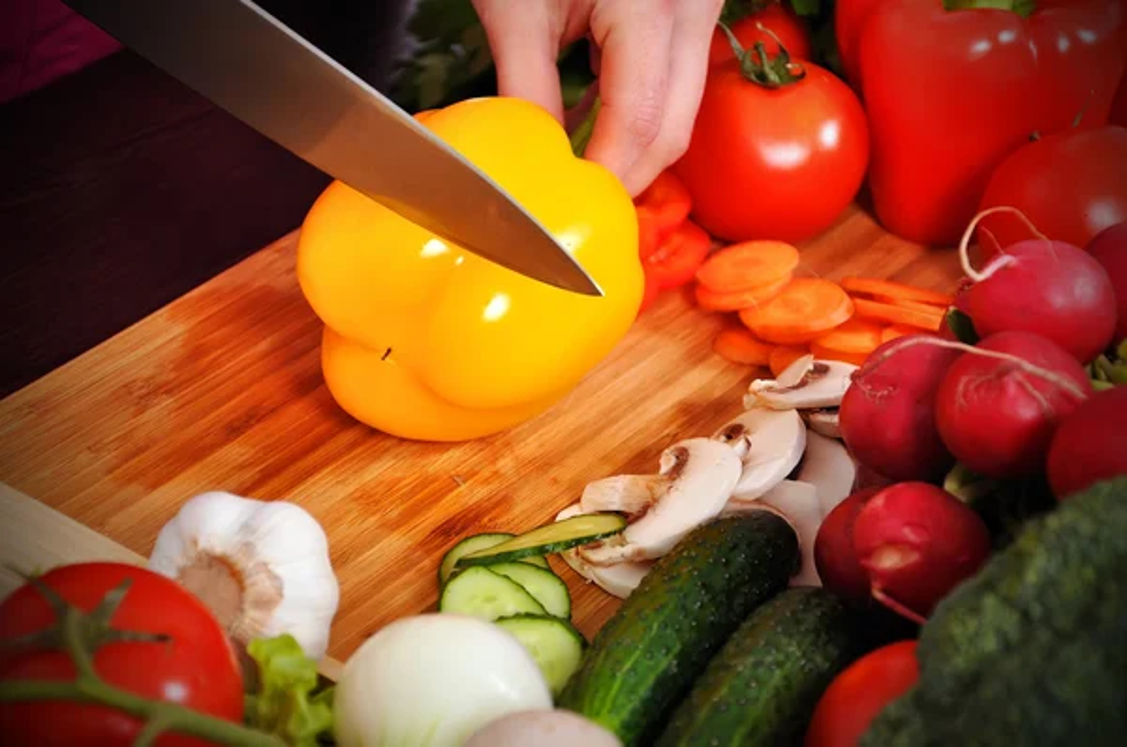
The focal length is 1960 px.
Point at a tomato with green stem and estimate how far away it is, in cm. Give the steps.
Position in the image: (774, 149)
Edge pixels: (729, 241), (814, 64)
Size in the image = sqrt((814 - 729)^2 + (241 - 64)^2) = 196 px
True size ≈ 6.1 cm
Depth = focal length * true size / size in the image = 1960 * 6.1 / 196 = 61.0 cm
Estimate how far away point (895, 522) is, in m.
0.42
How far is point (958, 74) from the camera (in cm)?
59.4
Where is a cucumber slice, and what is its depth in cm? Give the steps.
Position in the image: (549, 539)
Edge pixels: (455, 564), (624, 518)
Size in the image = sqrt((624 - 455)^2 + (564 - 518)^2) = 175 px
True size ≈ 4.4 cm
Depth = focal length * true size / size in the image = 1960 * 4.4 / 175 = 49.3 cm
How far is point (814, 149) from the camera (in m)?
0.60
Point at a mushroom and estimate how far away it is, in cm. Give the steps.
Position in the image: (675, 503)
Edge pixels: (602, 565), (733, 449)
Size in the image = sqrt((733 - 602)^2 + (565 - 449)^2) = 175 px
True size ≈ 4.5 cm
Depth = focal length * true size / size in the image = 1960 * 4.5 / 175 = 50.4 cm
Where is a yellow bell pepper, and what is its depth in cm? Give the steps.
Position in the image: (459, 301)
Edge pixels: (331, 391), (617, 181)
Size in the image = sqrt((617 - 331)^2 + (391 - 181)^2) = 355 px
True size ≈ 9.7 cm
Depth = focal length * true size / size in the image = 1960 * 9.7 / 355 = 53.6 cm
